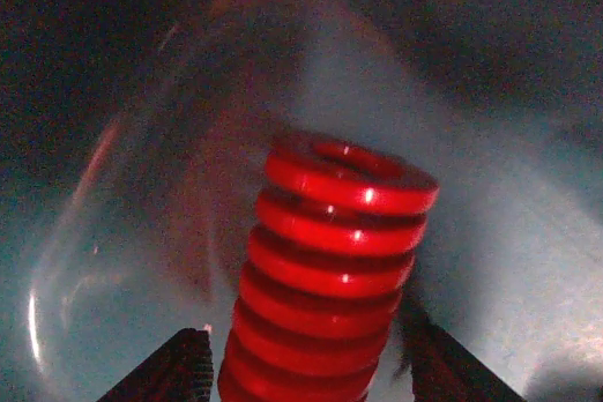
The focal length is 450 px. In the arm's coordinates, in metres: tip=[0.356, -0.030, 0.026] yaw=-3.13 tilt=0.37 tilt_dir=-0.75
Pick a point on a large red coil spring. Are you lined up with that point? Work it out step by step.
Large red coil spring: pixel (342, 210)
Where the gripper would land: (313, 348)
Error right in the image ≈ 0.009 m
Error up in the image ≈ 0.033 m
Image right, in the arm's axes = (cos(yaw), sin(yaw)) = (cos(-3.13), sin(-3.13)) = (-1.000, -0.012)
Image up, in the arm's axes = (-sin(yaw), cos(yaw)) = (0.012, -1.000)
Move = error right × image right + error up × image up = 0.009 × (-1.000, -0.012) + 0.033 × (0.012, -1.000) = (-0.009, -0.033) m
New position = tip + move = (0.356, -0.030) + (-0.009, -0.033) = (0.347, -0.063) m
Distance to move = √((-0.009)² + (-0.033)²) = 0.034 m
Lined up (within 0.02 m)? 0.034 ≥ 0.02, so no
